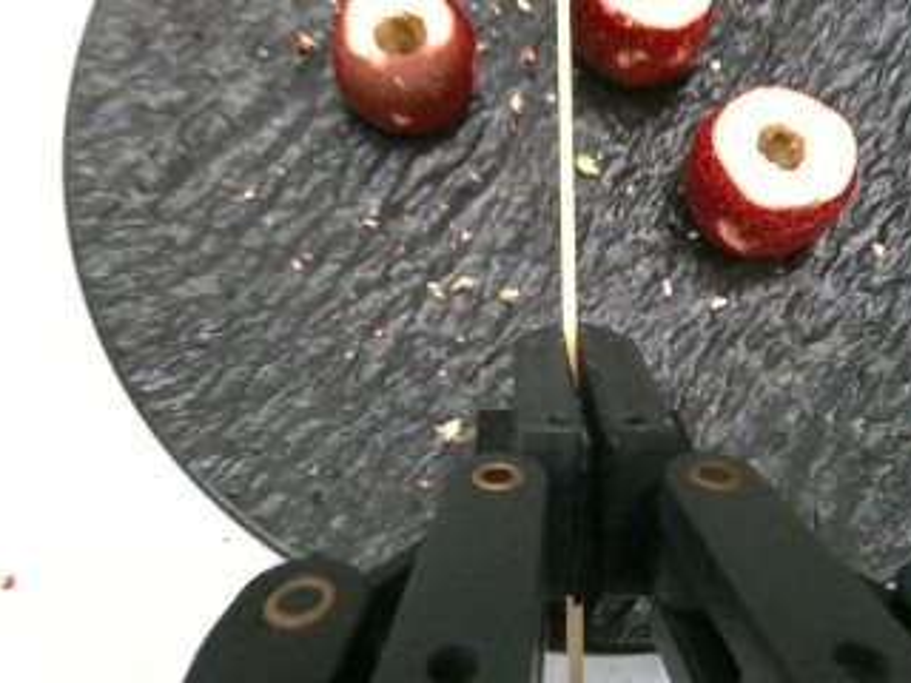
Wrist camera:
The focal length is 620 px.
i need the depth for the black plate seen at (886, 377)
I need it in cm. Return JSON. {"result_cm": 11.5}
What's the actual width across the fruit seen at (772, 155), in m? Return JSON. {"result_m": 0.030}
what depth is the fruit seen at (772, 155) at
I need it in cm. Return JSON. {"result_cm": 11.7}
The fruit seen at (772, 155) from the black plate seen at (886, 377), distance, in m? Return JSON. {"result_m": 0.047}
